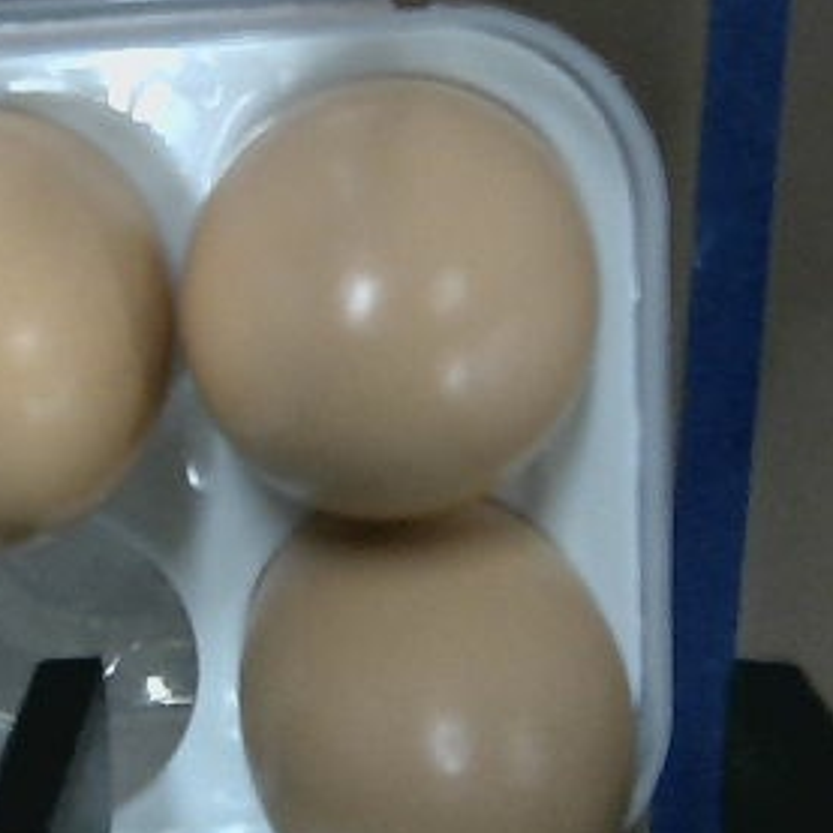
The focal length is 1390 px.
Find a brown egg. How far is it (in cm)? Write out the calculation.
Location: (437, 717)
Edges: (247, 748), (634, 718)
Size in the image = √((634 - 247)² + (748 - 718)²) = 388 px
Real size ≈ 4.0 cm
Distance from the camera = focal length × real size / size in the image = 1390 × 4.0 / 388 = 14.3 cm
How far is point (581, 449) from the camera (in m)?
0.154
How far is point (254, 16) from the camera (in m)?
0.145
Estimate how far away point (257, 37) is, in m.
0.144
